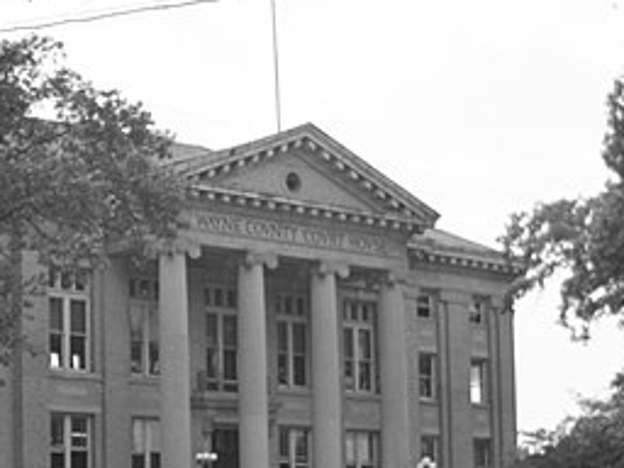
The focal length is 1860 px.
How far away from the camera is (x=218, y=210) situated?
68669 mm

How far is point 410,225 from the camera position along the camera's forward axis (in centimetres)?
7503

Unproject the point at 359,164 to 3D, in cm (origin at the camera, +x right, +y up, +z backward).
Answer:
(177, 265, -7254)

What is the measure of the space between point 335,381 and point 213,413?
480 cm

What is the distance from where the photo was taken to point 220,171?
224ft

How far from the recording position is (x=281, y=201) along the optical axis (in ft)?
229

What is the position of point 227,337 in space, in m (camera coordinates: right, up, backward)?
(-3.30, -4.08, -73.51)

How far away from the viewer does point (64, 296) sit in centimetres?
6764

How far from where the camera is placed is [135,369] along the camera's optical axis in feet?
229

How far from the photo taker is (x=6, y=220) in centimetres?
4463

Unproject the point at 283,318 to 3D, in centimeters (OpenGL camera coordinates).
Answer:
(-113, -337, -7500)

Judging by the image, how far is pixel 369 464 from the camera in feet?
251

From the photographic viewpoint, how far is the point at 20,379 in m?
65.8

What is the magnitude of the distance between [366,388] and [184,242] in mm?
13582

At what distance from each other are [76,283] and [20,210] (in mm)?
23359
